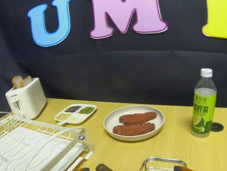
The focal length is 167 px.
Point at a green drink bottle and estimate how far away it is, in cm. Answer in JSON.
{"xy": [204, 103], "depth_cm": 39.8}
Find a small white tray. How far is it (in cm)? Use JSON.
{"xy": [76, 113], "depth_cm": 62.8}
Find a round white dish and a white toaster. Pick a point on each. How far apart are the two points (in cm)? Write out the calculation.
Round white dish: at (110, 122), depth ≈ 55.6 cm
White toaster: at (26, 98), depth ≈ 60.1 cm
Gap in the image plane ≈ 38.6 cm
Depth gap = 60.1 − 55.6 = 4.5 cm
Straight-line distance = √(gap in the image plane² + depth gap²) = √(38.6² + 4.5²) = 38.9 cm
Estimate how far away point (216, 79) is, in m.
0.66
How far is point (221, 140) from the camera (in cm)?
41.4
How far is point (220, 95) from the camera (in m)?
0.69
